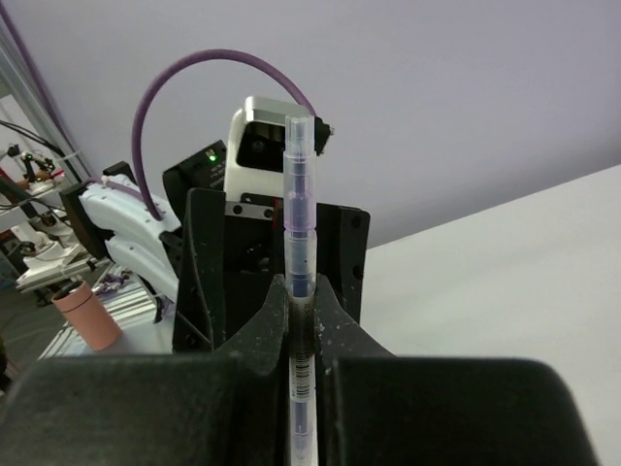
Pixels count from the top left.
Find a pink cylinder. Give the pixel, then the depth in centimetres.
(x=85, y=315), 72.0 centimeters
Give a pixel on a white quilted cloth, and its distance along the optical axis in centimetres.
not in this picture
